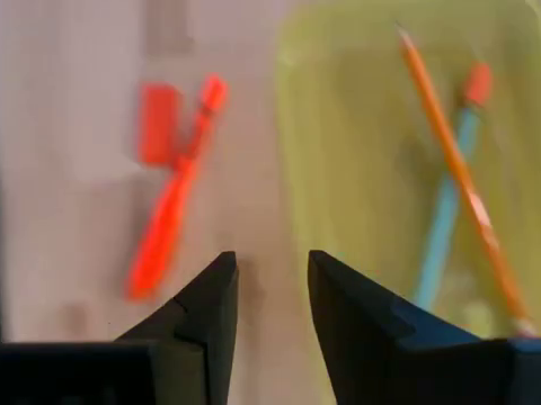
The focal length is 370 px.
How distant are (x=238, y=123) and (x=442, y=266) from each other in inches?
5.53

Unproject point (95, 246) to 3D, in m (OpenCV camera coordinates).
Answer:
(-0.103, 0.026, 0.208)

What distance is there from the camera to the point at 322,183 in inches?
8.38

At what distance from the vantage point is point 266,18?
8.68 inches

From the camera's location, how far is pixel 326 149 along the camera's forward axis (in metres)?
0.214

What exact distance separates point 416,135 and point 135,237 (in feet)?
0.565

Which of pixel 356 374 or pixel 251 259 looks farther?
pixel 251 259

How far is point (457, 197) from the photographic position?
21.2 centimetres

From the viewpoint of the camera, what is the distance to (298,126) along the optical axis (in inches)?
8.48

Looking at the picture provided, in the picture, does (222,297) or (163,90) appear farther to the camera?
(163,90)

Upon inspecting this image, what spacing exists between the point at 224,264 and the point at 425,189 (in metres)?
0.156

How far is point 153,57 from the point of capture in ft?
0.714

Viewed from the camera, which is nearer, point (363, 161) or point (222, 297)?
point (222, 297)

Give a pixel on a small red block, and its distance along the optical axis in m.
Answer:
(159,125), 0.213 m

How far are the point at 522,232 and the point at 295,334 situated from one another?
5.43 inches

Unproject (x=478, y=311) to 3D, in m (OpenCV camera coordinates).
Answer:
(0.113, 0.059, 0.206)

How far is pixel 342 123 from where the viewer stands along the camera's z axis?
0.707 feet

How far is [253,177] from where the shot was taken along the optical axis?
0.698ft
